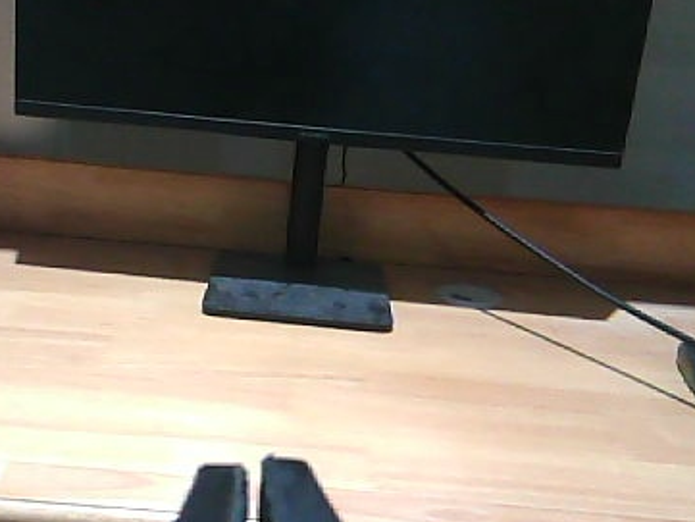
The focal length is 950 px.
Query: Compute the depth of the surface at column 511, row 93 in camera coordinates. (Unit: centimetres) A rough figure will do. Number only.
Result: 88
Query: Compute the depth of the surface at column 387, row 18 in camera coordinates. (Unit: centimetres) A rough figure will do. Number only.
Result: 85
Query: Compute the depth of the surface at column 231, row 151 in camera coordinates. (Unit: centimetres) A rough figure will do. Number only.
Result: 103
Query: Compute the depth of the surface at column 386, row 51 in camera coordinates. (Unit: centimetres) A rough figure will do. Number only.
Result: 85
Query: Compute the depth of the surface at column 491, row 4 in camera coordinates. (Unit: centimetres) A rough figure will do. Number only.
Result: 85
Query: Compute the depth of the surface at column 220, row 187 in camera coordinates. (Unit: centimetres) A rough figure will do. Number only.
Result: 101
